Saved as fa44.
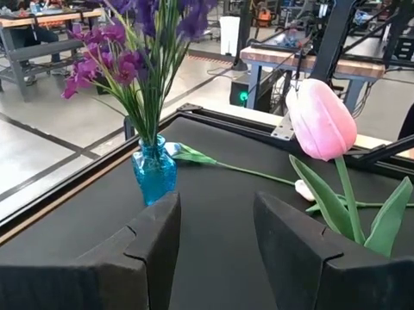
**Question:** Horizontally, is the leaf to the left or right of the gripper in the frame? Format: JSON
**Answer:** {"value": "right"}

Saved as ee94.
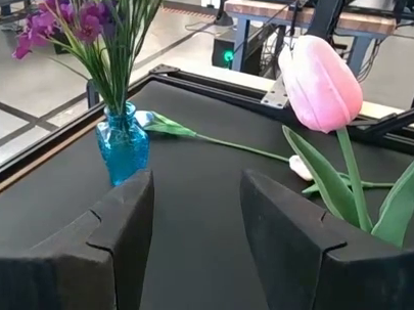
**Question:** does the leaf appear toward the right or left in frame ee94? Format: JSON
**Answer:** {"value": "right"}

